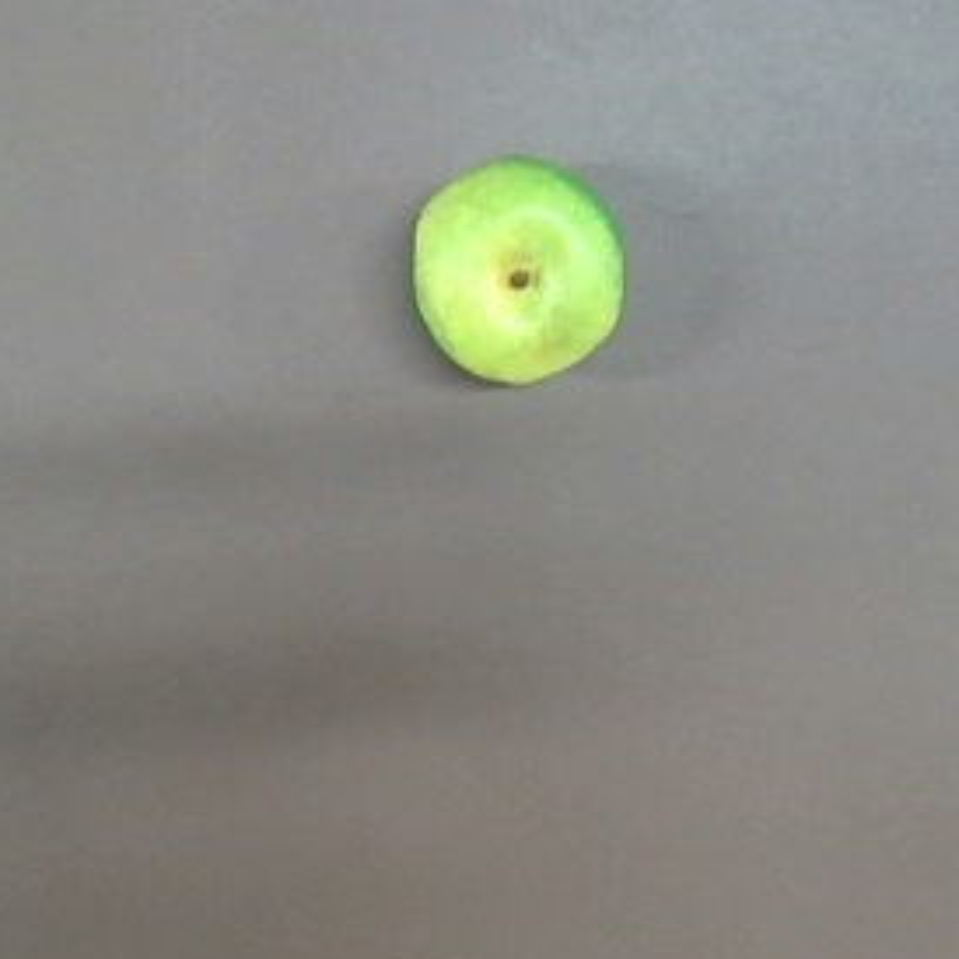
In reality, the green apple is 0.072 m wide.
From where the picture was taken, the green apple is about 0.463 m away.
